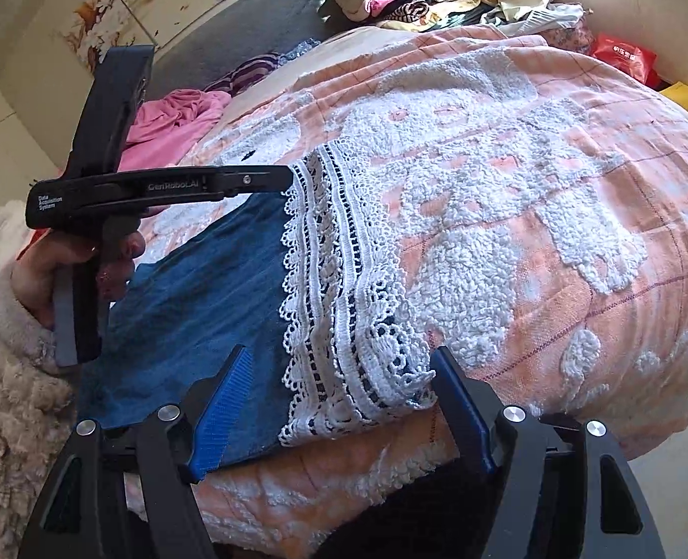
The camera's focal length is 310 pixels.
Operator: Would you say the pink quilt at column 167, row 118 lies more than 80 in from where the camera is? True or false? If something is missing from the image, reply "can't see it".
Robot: False
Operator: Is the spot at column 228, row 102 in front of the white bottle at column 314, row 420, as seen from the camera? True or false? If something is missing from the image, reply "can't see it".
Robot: can't see it
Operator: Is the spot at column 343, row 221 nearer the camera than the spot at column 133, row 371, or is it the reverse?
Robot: The spot at column 343, row 221
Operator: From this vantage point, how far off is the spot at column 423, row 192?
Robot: About 7.2 in
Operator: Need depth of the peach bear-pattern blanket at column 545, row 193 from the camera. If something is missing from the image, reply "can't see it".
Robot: About 5.3 in
